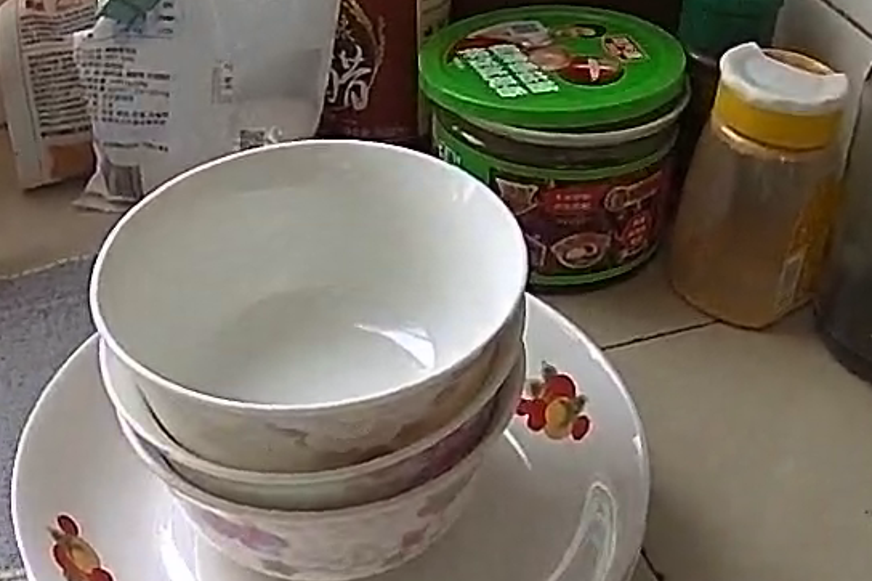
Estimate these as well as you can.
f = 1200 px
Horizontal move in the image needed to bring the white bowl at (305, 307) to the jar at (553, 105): right.
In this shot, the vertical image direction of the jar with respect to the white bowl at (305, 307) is up.
